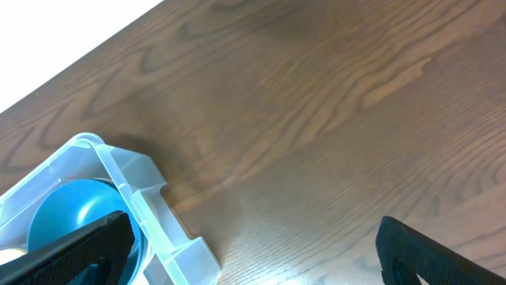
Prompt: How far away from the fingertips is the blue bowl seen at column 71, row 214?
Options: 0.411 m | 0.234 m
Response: 0.411 m

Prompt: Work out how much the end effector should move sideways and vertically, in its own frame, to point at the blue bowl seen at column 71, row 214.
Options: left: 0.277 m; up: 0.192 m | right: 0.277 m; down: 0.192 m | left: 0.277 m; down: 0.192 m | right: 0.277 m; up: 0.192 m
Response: left: 0.277 m; down: 0.192 m

